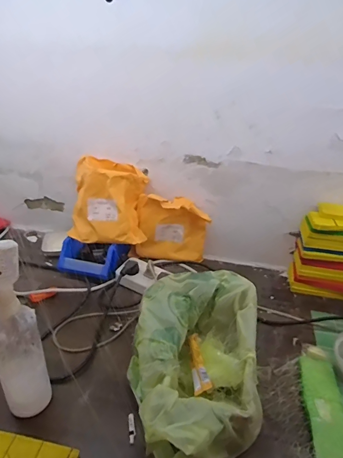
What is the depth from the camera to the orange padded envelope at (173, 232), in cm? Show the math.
Opposite edges: (138, 221), (211, 221)
Actual size across the line of sight ≈ 17.6 cm
Apparent size = 211 − 138 = 73 px
Focal length ≈ 340 px
Depth = focal length × actual size ÷ apparent size = 340 × 17.6 ÷ 73 = 82.0 cm
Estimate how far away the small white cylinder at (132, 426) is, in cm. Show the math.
Opposite edges: (131, 413), (132, 444)
Actual size across the line of sight ≈ 4.7 cm
Apparent size = √((132 − 131)² + (444 − 413)²) = 31 px
Depth = focal length × actual size ÷ apparent size = 340 × 4.7 ÷ 31 = 51.5 cm
